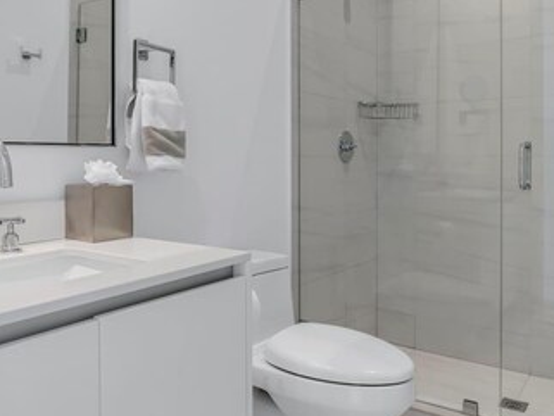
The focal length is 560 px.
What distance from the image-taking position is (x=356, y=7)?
94.0 inches

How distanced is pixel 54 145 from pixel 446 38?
5.38ft

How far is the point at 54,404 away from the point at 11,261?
1.45 ft

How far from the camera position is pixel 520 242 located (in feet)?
7.29

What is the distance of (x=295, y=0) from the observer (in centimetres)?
233

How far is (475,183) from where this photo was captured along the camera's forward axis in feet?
7.50

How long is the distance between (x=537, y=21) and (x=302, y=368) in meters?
1.59

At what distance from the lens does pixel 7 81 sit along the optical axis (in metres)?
1.31

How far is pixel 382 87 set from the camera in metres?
2.42

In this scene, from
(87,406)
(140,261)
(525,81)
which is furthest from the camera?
(525,81)

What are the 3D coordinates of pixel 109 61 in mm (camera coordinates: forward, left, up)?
(1541, 467, 411)

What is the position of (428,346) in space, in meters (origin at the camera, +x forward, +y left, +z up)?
(2.42, -0.64, -0.58)

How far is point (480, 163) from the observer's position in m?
2.26

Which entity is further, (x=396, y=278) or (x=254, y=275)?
(x=396, y=278)

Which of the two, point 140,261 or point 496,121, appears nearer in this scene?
point 140,261

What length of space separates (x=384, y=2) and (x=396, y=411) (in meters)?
1.68

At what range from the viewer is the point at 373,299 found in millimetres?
2523

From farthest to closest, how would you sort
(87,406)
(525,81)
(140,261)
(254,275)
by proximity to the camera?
(525,81) > (254,275) > (140,261) > (87,406)

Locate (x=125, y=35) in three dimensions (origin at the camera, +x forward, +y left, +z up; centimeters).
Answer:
(157, 43, 49)

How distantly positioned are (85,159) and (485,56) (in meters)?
1.61

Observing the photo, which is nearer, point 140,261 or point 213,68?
point 140,261

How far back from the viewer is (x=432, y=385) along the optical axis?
2.21 meters

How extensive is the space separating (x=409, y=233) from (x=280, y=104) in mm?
798
